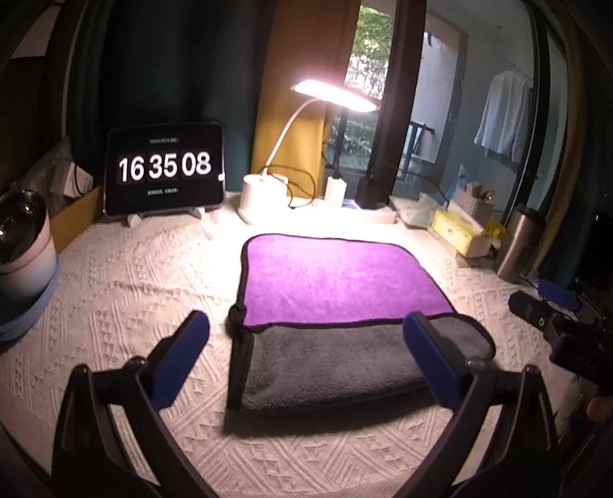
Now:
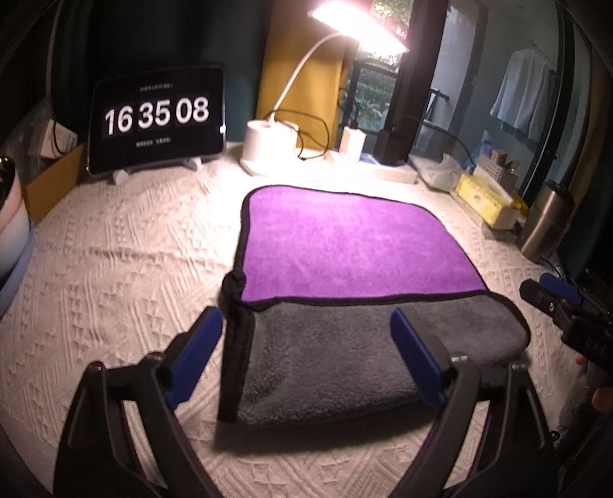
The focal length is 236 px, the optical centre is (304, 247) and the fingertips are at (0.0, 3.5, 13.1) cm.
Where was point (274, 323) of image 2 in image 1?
[268, 340]
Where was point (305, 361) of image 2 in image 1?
[291, 367]
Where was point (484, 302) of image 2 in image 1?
[449, 322]
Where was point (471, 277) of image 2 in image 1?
[439, 303]
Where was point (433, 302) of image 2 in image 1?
[399, 325]
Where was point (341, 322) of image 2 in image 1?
[319, 340]
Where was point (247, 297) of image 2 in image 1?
[247, 323]
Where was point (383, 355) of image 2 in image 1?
[352, 363]
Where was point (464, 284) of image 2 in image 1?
[431, 308]
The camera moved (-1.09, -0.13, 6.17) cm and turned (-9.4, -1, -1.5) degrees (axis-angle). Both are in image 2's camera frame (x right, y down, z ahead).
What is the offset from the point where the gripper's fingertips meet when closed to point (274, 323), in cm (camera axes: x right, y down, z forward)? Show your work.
Match in image 1: (268, 340)
Lens distortion: too large to triangulate
Depth by eye: about 15.6 cm
Right of the camera: about -2.1 cm
Down from the camera: about 5.2 cm
From the fingertips = (right, down, depth) - fingertips = (-2.1, 5.2, 15.6) - (0.0, 3.5, 13.1) = (-2.1, 1.7, 2.5) cm
If I closed now, would that point be between the fingertips? no
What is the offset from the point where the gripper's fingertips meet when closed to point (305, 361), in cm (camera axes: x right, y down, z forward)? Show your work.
Match in image 1: (291, 367)
Lens distortion: too large to triangulate
Depth by eye: about 13.8 cm
Right of the camera: about 0.1 cm
Down from the camera: about 7.3 cm
From the fingertips = (right, down, depth) - fingertips = (0.1, 7.3, 13.8) - (0.0, 3.5, 13.1) = (0.1, 3.8, 0.7) cm
If I closed now, would that point be between the fingertips? no
